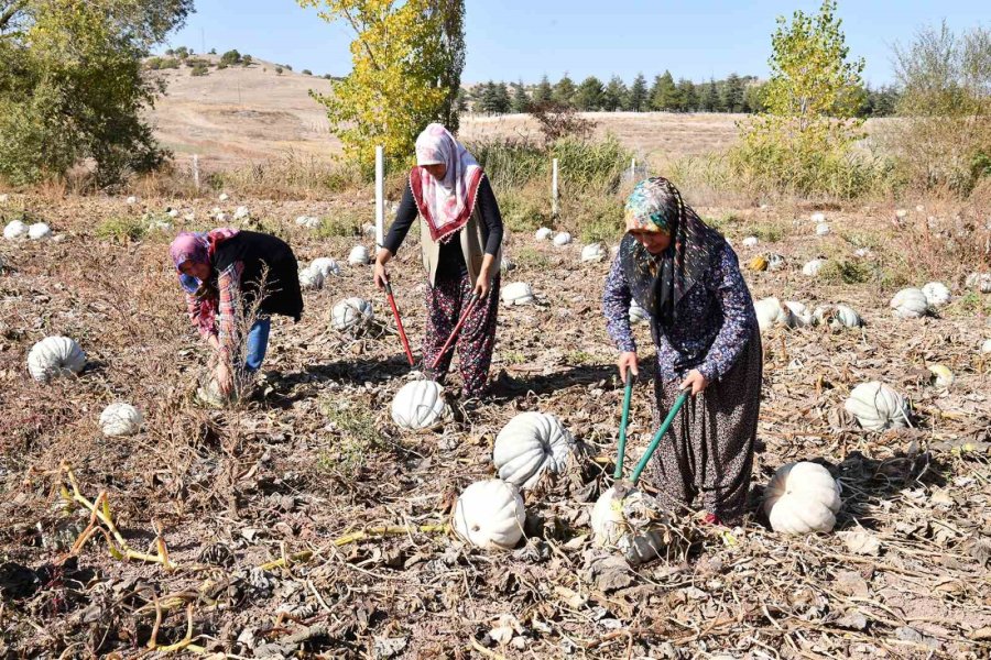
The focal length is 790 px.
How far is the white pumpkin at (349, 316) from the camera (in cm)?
621.1
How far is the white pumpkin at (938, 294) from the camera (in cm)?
718.4
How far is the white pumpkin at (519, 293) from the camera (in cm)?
745.3
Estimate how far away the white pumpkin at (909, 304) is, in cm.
677.0
